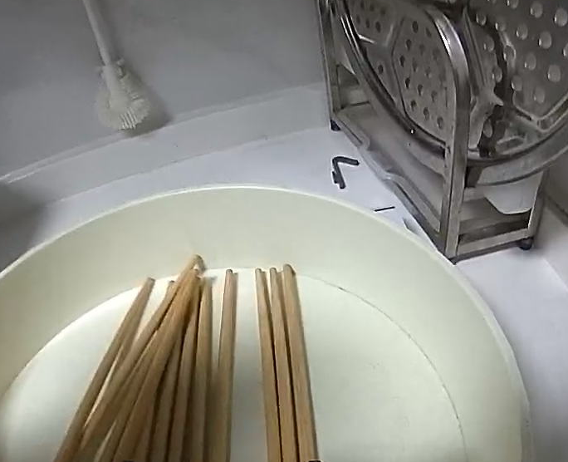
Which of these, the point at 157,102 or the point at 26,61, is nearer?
the point at 26,61

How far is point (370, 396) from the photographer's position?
245 millimetres

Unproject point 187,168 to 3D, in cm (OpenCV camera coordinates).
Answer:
(-9.0, -6.2, 48.4)

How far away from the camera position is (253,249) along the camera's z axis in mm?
313

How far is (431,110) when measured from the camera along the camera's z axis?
0.33 meters

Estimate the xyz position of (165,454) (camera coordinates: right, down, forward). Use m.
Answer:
(-0.057, 0.108, 0.227)

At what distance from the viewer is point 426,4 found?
10.62 inches

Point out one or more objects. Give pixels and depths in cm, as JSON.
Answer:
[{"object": "cream round basin", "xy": [492, 377], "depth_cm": 19.7}]

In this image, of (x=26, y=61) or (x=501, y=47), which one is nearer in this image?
(x=501, y=47)

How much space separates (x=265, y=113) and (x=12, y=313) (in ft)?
1.01

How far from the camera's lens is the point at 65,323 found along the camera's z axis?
302 millimetres

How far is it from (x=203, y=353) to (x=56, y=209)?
27.7cm

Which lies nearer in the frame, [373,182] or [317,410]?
[317,410]

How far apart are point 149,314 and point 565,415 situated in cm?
25.8

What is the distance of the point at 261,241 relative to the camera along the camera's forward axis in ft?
1.01

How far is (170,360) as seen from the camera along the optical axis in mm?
271

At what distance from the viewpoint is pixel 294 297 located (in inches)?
11.65

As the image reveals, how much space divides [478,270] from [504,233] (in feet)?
0.11
